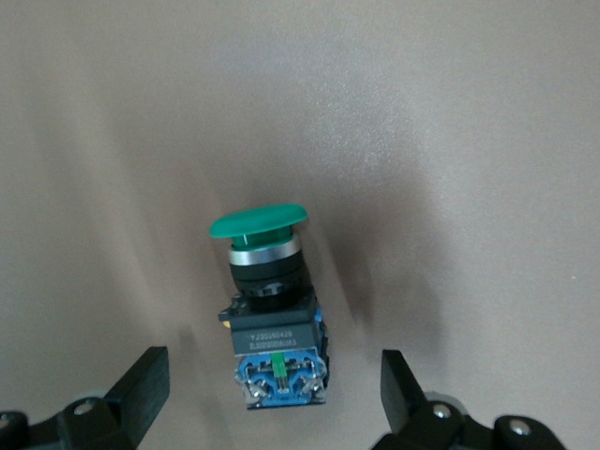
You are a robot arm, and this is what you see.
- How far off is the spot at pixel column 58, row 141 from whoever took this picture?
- In camera coordinates, the spot at pixel column 58, row 141 has a depth of 16.6 cm.
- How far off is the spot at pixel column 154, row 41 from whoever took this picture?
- In camera coordinates, the spot at pixel column 154, row 41 has a depth of 15.5 cm.
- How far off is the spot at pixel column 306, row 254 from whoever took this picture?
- In camera coordinates, the spot at pixel column 306, row 254 has a depth of 16.1 cm.
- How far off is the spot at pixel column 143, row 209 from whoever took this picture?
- In camera coordinates, the spot at pixel column 143, row 209 has a depth of 16.5 cm.
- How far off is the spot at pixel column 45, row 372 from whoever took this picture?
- In camera coordinates, the spot at pixel column 45, row 372 has a depth of 18.2 cm.
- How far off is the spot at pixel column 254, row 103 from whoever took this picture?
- In camera coordinates, the spot at pixel column 254, row 103 has a depth of 15.4 cm.
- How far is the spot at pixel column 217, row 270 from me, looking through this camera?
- Looking through the camera, the spot at pixel column 217, row 270 is about 16.6 cm away.
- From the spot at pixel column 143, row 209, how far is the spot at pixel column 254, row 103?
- The actual distance between the spot at pixel column 143, row 209 and the spot at pixel column 254, row 103 is close to 6.9 cm.
